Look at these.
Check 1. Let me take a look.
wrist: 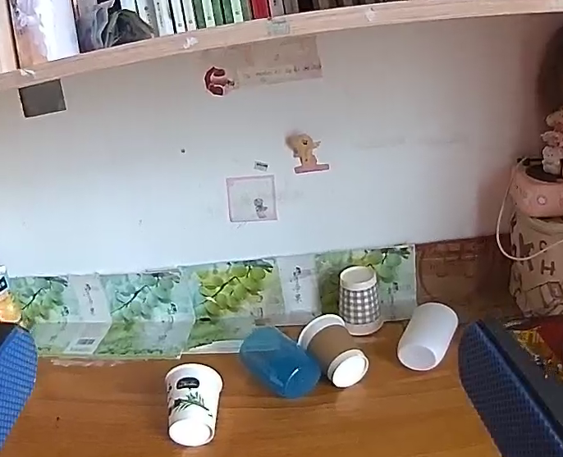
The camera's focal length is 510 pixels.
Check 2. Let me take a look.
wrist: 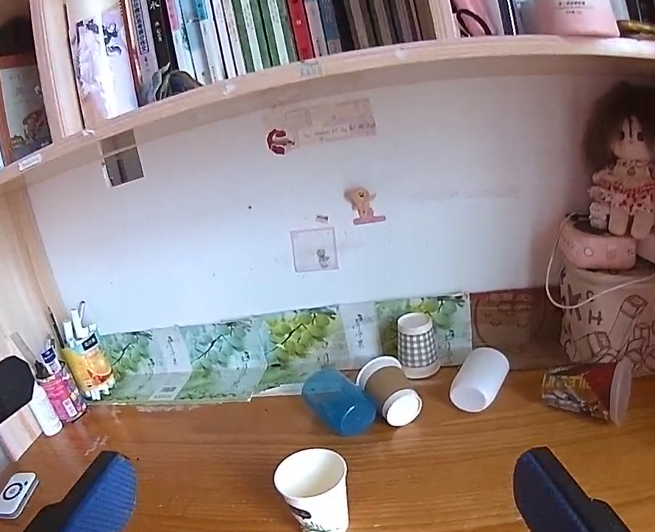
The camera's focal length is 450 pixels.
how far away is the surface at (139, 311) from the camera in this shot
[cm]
81.5
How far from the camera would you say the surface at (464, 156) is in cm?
64.4
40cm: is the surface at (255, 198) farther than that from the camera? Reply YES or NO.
YES
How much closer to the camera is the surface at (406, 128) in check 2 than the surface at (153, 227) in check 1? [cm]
13.8
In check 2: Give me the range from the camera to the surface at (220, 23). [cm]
48.2
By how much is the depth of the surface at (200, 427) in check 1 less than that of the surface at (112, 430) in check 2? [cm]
12.9
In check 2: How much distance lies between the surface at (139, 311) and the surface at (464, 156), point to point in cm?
63.8
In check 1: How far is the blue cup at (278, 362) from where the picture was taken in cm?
63.1
